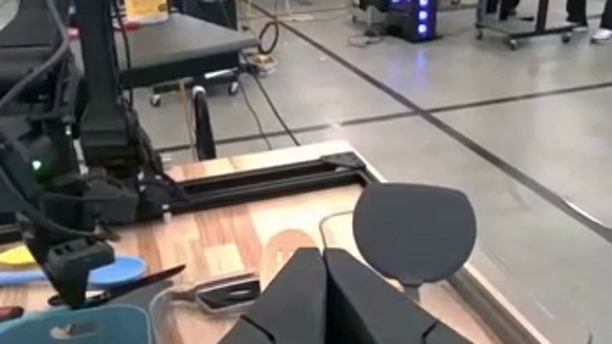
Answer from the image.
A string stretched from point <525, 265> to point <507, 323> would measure 1681 millimetres.
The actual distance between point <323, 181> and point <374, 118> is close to 2672 millimetres.
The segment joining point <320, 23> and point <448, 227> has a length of 5452 millimetres.
